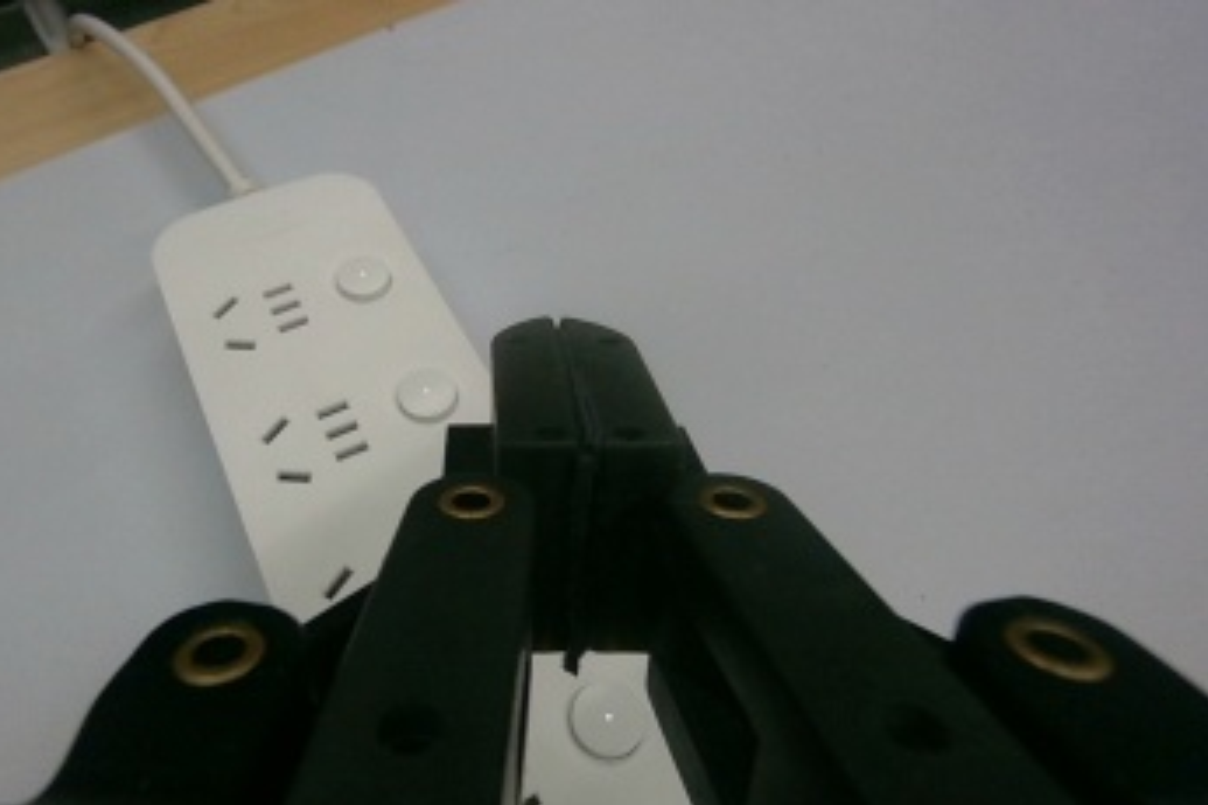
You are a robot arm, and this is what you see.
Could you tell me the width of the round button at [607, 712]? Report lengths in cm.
1.3cm
